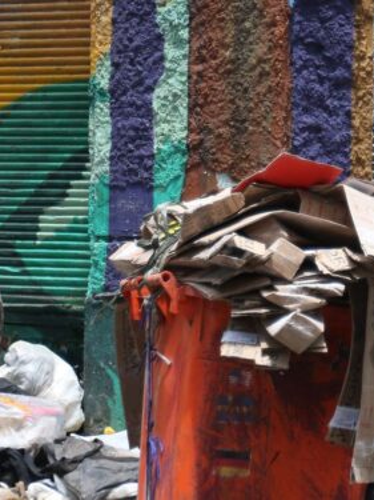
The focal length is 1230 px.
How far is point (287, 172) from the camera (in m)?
4.184
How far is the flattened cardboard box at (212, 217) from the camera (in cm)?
405.9
